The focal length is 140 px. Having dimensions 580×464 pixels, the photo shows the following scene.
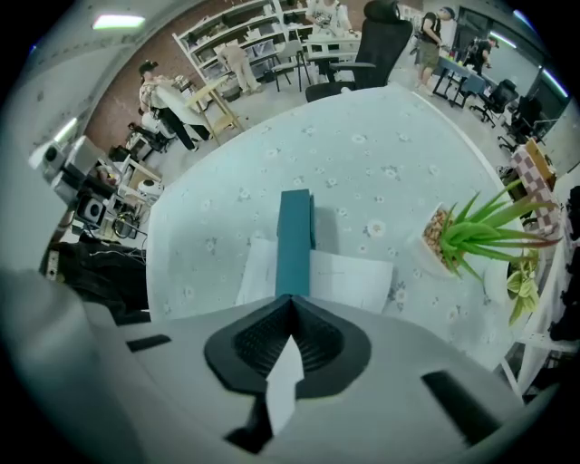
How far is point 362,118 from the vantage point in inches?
7.67

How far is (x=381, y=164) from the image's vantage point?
162mm

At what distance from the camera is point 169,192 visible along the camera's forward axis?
280mm

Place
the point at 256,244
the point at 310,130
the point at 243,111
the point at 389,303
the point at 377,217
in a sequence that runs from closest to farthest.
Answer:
the point at 389,303
the point at 377,217
the point at 256,244
the point at 310,130
the point at 243,111

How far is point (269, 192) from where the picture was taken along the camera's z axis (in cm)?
19.2

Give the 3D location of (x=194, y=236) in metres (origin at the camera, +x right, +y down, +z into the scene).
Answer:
(-0.170, 0.014, 0.207)

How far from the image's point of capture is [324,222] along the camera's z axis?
160 millimetres

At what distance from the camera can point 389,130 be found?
0.174 m

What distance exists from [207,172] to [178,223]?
122mm

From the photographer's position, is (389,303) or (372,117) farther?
(372,117)

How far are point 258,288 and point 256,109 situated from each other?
2.661 meters

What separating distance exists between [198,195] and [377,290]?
1.065ft

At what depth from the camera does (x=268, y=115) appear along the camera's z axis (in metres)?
1.620

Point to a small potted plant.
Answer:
(467, 235)

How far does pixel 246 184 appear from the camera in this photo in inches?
8.21

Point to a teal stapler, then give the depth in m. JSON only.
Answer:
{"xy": [294, 238], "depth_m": 0.114}

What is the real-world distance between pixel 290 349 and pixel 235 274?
0.115 metres

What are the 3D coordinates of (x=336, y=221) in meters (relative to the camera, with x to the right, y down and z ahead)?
(0.053, -0.008, 0.156)

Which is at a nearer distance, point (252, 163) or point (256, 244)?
point (256, 244)
